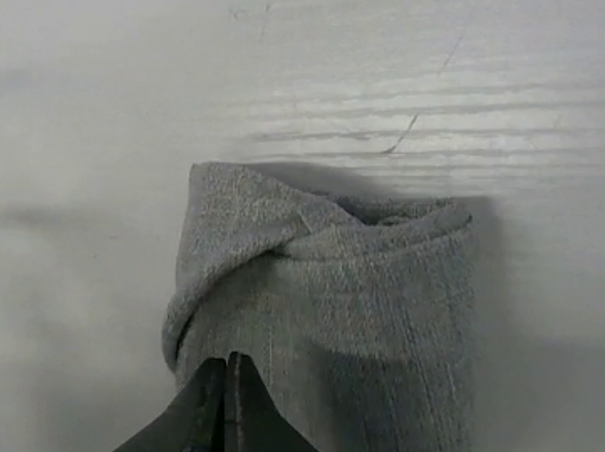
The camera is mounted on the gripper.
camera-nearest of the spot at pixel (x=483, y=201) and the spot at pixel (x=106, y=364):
The spot at pixel (x=483, y=201).
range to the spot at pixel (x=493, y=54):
6.1 inches.
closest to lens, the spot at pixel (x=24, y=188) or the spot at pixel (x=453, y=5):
The spot at pixel (x=453, y=5).
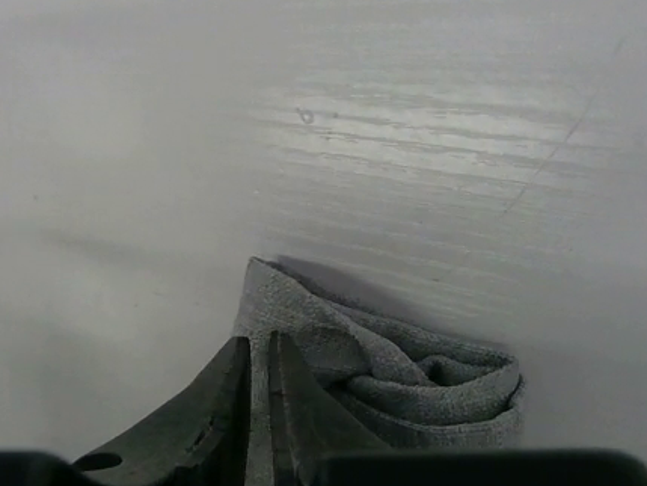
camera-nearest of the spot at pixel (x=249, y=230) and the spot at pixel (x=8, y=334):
The spot at pixel (x=249, y=230).
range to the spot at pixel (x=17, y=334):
9.4 inches.
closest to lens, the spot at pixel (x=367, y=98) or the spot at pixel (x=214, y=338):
The spot at pixel (x=367, y=98).
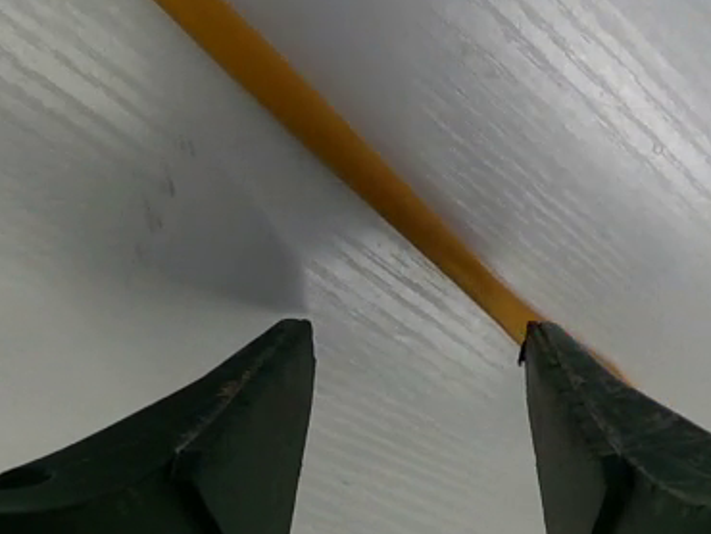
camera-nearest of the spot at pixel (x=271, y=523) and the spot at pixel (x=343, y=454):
The spot at pixel (x=271, y=523).
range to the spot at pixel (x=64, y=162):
5.5 inches.
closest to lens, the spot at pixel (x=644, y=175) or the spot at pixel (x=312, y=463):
The spot at pixel (x=644, y=175).
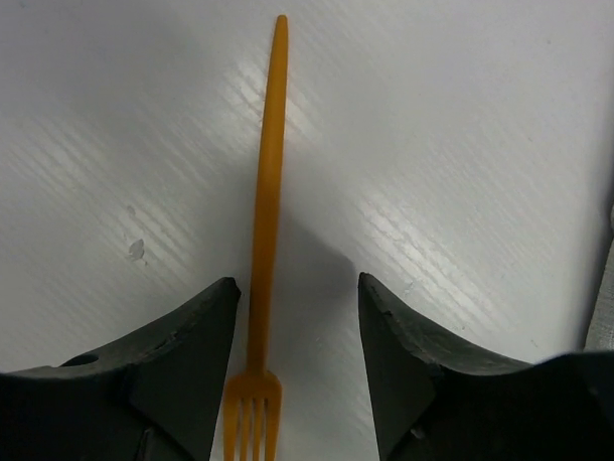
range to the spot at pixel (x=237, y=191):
5.8 inches.
